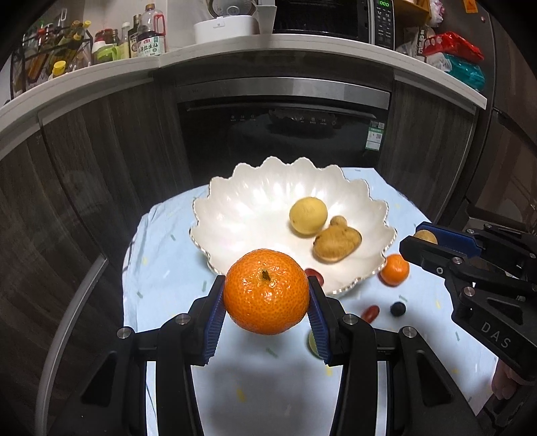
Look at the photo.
Which is nearer to bumping into the top border of the picture: the mandarin near column 265, row 286 or the lemon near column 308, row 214? Answer: the lemon
Assuming identical actual sizes, which would cover more pixels: the mandarin near column 265, row 286 or the lemon? Answer: the mandarin
